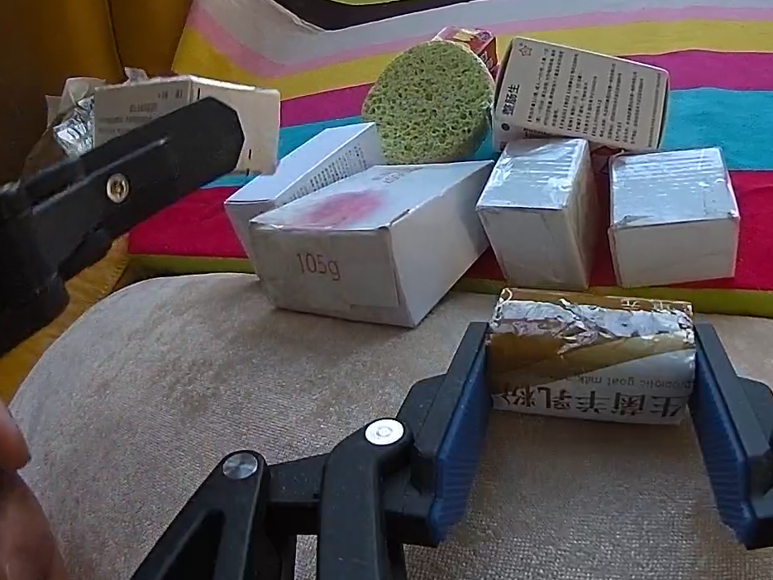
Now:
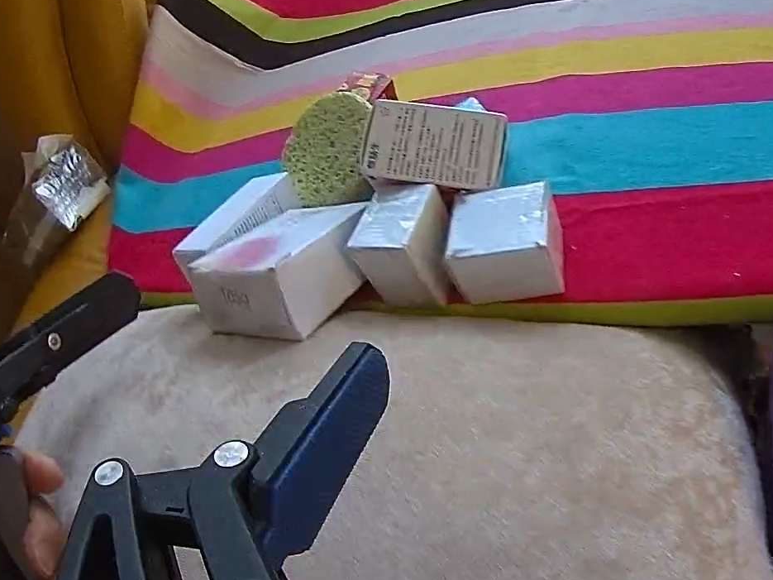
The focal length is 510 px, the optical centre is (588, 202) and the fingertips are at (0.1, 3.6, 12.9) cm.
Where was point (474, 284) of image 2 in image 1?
[634, 262]
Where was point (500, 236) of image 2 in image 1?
[680, 203]
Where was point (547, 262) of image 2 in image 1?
[732, 239]
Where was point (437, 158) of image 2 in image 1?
[590, 110]
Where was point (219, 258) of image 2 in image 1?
[296, 213]
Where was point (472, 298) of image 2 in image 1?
[626, 280]
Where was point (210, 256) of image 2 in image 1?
[281, 210]
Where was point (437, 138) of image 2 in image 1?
[590, 87]
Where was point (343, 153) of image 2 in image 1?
[443, 107]
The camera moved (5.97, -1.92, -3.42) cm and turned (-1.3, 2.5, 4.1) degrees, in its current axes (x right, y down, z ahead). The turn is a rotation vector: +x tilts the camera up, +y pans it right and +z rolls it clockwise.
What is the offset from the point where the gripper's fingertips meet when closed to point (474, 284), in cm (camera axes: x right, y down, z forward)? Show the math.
Match in image 1: (634, 262)
Lens distortion: small
With the camera's turn undone = (634, 262) rotated by (1.3, -2.5, -4.1) degrees = (615, 248)
Parallax in x = 615 − 474 = 141 px
Pixels from centre = 615 − 588 = 27 px
Depth = (focal length × move right − pixels from centre × move ahead) / parallax = (510 × 5.97 − 27 × (-3.42)) / 141 = (3044.7 − (-92.34)) / 141 = 3137.04 / 141 = 22.2 cm
Right of the camera = (x − centre x) × depth / focal length = (474 − 588) × 22.2 / 510 = -5.0 cm
Down from the camera = (y − centre y) × depth / focal length = (284 − 202) × 22.2 / 510 = 3.6 cm
From the fingertips = (right, down, depth) − fingertips = (-5.0, 3.6, 22.2) − (0.1, 3.6, 12.9) = (-5.1, 0.0, 9.3) cm
Between the fingers? no
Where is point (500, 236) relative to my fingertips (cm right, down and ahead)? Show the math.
Match in image 1: (680, 203)
Lens distortion: small
With the camera's turn undone = (680, 203) rotated by (1.3, -2.5, -4.1) degrees = (657, 186)
Parallax in x = 657 − 500 = 157 px
Pixels from centre = 657 − 588 = 69 px
Depth = (focal length × move right − pixels from centre × move ahead) / parallax = (510 × 5.97 − 69 × (-3.42)) / 157 = (3044.7 − (-235.98)) / 157 = 3280.68 / 157 = 20.9 cm
Right of the camera = (x − centre x) × depth / focal length = (500 − 588) × 20.9 / 510 = -3.6 cm
Down from the camera = (y − centre y) × depth / focal length = (236 − 202) × 20.9 / 510 = 1.4 cm
From the fingertips = (right, down, depth) − fingertips = (-3.6, 1.4, 20.9) − (0.1, 3.6, 12.9) = (-3.7, -2.2, 8.0) cm
Between the fingers? no
